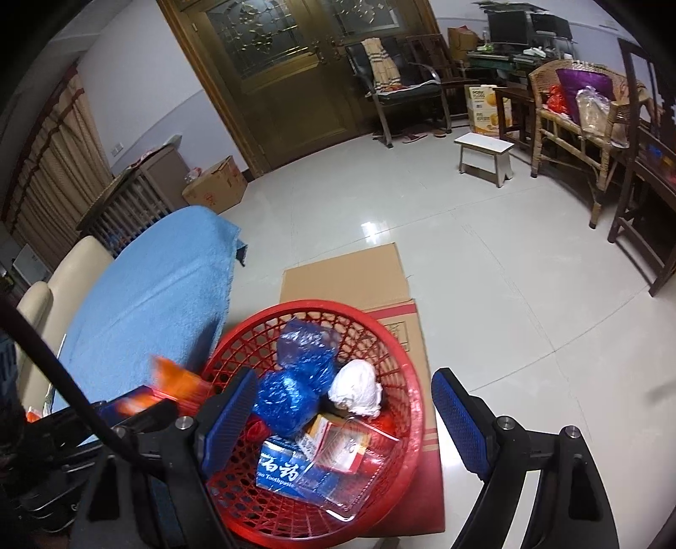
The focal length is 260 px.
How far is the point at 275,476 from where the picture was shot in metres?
0.228

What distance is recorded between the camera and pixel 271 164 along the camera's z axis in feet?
7.715

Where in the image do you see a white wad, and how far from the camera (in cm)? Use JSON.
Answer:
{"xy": [355, 387], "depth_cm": 24.8}

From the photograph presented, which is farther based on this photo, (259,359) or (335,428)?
(259,359)

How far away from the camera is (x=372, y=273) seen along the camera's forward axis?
17.53 inches

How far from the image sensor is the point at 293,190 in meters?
1.864

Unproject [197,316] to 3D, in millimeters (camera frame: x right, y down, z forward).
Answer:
(-161, 22, 259)

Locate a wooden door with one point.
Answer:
[287,71]

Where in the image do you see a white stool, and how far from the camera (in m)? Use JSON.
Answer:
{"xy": [485, 152], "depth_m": 1.071}

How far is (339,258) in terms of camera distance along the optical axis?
50.2 centimetres

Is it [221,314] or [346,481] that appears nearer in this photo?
[346,481]

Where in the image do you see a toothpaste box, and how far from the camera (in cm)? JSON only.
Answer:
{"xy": [283, 464], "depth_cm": 23.6}

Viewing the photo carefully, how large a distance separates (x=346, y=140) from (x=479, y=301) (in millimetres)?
2187

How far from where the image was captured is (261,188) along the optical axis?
216.2 centimetres

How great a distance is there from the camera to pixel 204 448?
62 mm

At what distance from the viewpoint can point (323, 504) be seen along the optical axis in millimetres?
217

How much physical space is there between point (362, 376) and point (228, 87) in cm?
267.0

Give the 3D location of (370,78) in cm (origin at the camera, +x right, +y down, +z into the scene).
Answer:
(22.9, -170.4, 148.2)

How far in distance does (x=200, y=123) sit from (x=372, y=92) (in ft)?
5.362

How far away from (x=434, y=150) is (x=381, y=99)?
0.546m

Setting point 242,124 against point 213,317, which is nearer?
point 213,317

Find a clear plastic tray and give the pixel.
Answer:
(350, 460)

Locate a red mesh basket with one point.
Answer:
(405,362)
